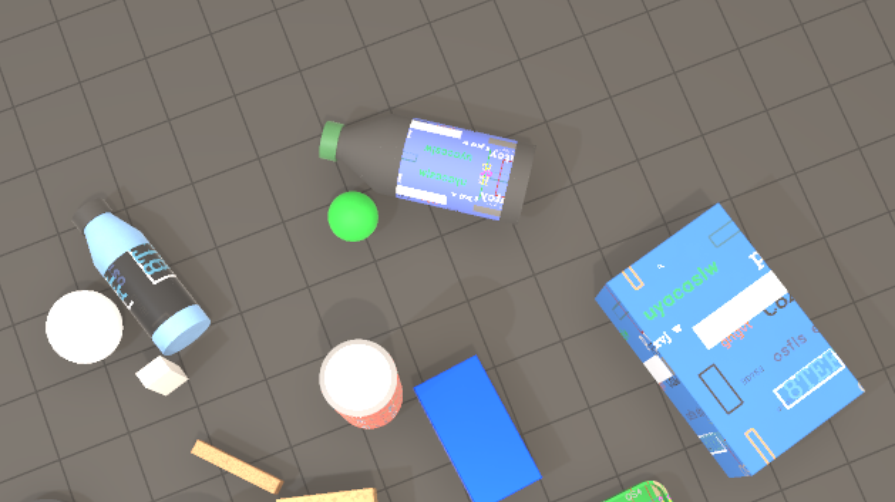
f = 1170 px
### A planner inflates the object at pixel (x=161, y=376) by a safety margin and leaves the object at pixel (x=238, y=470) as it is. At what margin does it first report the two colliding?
approx. 0.05 meters

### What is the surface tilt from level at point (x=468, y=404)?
approx. 0 degrees

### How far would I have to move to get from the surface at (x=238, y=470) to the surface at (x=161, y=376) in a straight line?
approx. 0.09 meters

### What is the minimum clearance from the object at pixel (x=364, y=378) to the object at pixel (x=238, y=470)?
approx. 0.07 meters

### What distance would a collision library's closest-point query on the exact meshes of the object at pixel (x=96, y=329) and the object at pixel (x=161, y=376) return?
approx. 0.04 meters

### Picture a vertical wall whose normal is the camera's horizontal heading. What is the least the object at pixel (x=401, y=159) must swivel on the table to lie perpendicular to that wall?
approx. 79 degrees

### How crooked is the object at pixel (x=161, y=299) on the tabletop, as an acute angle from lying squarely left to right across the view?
approx. 51 degrees

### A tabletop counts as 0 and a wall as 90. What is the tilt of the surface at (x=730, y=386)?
approx. 0 degrees

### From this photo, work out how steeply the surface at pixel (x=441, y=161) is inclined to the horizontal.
approx. 10 degrees

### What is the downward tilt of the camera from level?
approx. 78 degrees

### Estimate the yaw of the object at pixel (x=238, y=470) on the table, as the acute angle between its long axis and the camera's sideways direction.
approx. 26 degrees

